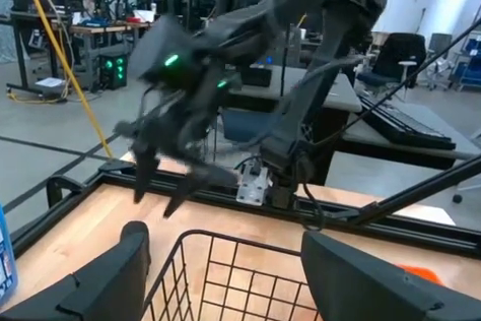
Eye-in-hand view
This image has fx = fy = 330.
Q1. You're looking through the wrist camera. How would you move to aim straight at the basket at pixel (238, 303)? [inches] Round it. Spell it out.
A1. Two inches right; nine inches down

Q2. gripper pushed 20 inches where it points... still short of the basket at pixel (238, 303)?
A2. No

